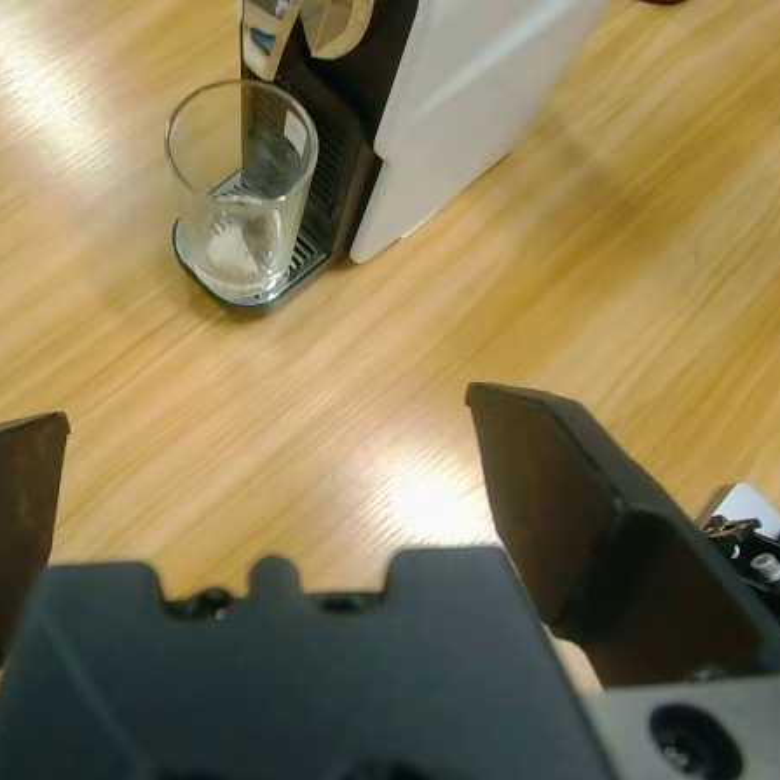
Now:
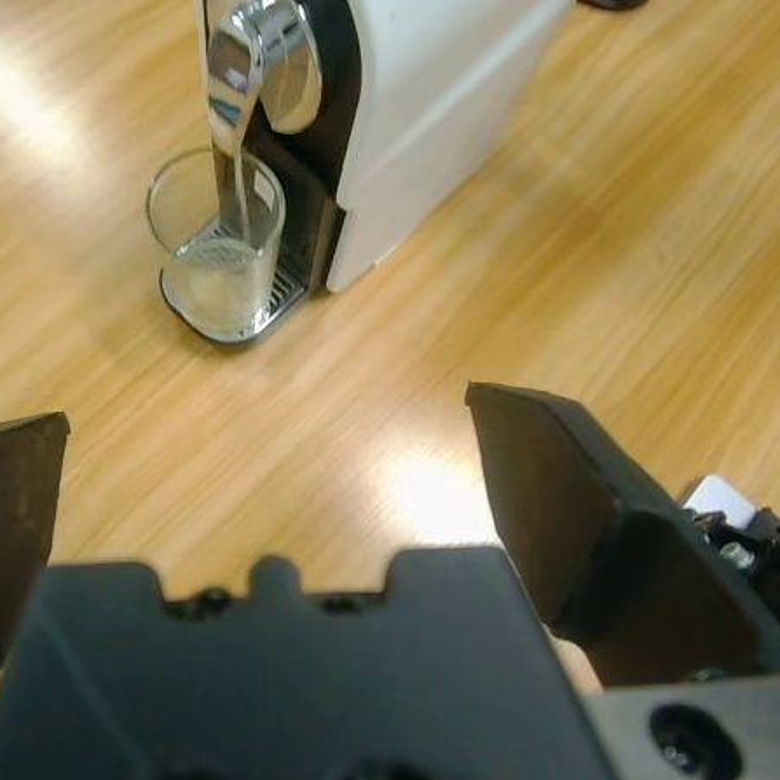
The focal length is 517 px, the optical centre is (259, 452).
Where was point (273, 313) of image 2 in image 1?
[291, 279]
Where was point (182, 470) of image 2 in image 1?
[183, 440]
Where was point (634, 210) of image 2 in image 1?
[671, 204]
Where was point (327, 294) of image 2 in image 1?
[350, 263]
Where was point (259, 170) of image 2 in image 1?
[291, 109]
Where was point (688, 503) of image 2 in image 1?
[717, 510]
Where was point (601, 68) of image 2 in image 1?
[642, 60]
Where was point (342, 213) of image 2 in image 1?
[379, 163]
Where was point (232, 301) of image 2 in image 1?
[250, 259]
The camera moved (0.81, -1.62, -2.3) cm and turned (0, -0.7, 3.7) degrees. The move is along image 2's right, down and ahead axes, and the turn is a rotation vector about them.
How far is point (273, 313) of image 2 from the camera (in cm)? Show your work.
Match in image 1: (291, 279)
Lens distortion: small
Without the rotation = (291, 279) rotated by (0, 0.7, -3.7) degrees = (286, 277)
Shift in y = 277 − 313 = -36 px
Pixels from centre = 277 − 452 = -175 px
Depth = (focal length × move down − pixels from centre × move ahead) / shift = (517 × (-1.62) − (-175) × (-2.3)) / (-36) = (-837.54 − 402.5) / (-36) = -1240.04 / (-36) = 34.4 cm
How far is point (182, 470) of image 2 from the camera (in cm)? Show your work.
Match in image 1: (183, 440)
Lens distortion: small
Without the rotation = (183, 440) rotated by (0, 0.7, -3.7) degrees = (189, 445)
Shift in y = 445 − 470 = -25 px
Pixels from centre = 445 − 452 = -7 px
Depth = (focal length × move down − pixels from centre × move ahead) / shift = (517 × (-1.62) − (-7) × (-2.3)) / (-25) = (-837.54 − 16.1) / (-25) = -853.64 / (-25) = 34.1 cm
